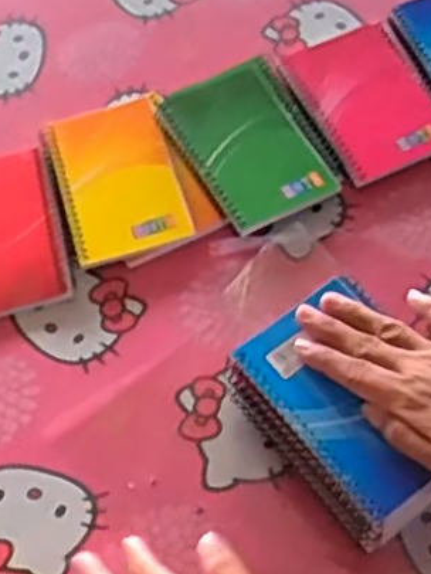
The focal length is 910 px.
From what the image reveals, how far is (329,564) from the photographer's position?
521 mm

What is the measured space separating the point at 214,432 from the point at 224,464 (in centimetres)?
2.2

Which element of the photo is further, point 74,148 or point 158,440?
point 74,148

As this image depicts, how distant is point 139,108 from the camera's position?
2.265 feet

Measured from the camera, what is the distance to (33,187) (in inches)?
26.22

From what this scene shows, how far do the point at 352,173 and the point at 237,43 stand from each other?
16.3cm

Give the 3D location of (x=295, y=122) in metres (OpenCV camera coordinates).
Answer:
(0.060, -0.120, 0.670)

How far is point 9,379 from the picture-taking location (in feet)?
1.97

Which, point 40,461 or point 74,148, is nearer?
point 40,461

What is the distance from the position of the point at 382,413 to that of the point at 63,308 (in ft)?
0.79

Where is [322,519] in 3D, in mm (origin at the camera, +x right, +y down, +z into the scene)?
(65, 140, 536)

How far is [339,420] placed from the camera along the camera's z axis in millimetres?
507

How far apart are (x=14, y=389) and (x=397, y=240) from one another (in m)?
0.28

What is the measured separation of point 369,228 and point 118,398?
21.1 centimetres

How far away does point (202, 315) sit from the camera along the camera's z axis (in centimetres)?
61.0

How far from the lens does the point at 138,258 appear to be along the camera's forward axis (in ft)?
2.08

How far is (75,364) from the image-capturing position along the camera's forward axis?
60.2 cm

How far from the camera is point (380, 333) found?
20.23 inches

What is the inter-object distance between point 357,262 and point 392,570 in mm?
209

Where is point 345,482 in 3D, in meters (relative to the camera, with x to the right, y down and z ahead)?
(0.071, 0.108, 0.489)
